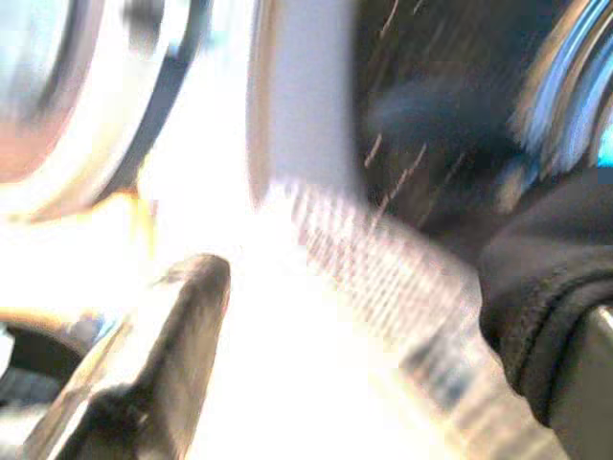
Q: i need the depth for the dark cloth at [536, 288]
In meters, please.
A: 0.074 m
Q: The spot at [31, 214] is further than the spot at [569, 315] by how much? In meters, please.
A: 0.187 m
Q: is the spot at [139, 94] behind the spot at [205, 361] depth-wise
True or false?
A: true
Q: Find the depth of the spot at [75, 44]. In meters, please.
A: 0.197 m
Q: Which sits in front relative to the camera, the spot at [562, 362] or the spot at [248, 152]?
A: the spot at [562, 362]
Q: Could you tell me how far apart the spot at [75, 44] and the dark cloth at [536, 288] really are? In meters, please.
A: 0.228 m
